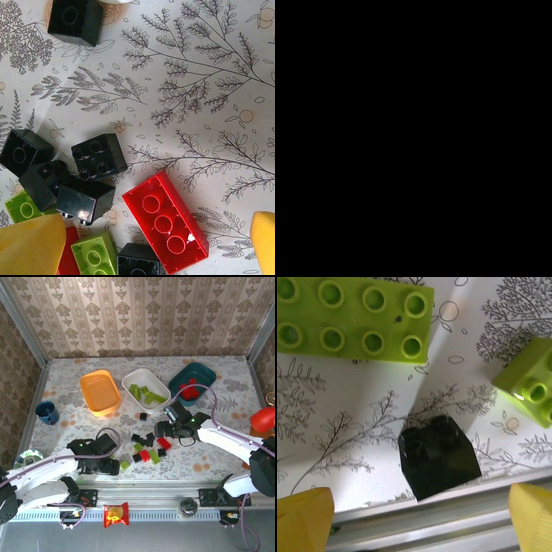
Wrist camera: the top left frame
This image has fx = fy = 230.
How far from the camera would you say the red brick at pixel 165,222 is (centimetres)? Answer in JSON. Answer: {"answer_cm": 15.6}
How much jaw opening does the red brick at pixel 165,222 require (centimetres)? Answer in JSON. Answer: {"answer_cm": 3.6}
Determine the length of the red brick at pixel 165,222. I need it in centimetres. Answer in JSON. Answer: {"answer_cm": 6.3}
